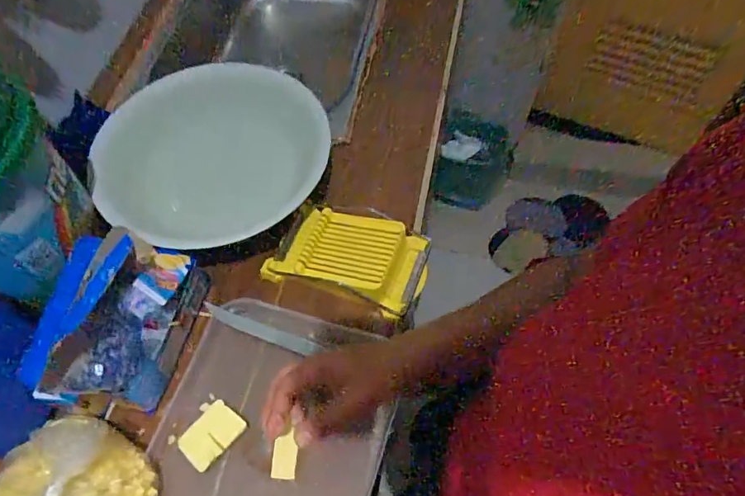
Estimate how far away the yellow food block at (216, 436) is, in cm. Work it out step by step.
Edge pixels: (233, 410), (186, 458)
Real span ~ 7.4 cm
Span in pixels = sqrt((233 - 186)**2 + (458 - 410)**2) = 67 px
Focal length ~ 470 px
Depth = focal length * real span / span in pixels = 470 * 7.4 / 67 = 51.9 cm
